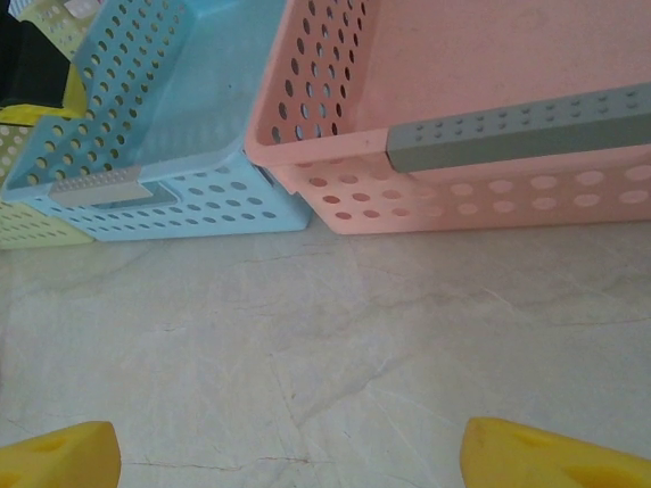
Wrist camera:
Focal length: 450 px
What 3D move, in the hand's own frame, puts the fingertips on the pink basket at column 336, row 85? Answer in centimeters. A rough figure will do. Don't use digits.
right three centimetres, then up six centimetres, then forward twenty centimetres

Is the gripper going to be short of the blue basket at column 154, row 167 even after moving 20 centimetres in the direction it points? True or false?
false

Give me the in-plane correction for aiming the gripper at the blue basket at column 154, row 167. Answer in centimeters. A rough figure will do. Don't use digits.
left seven centimetres, then up two centimetres

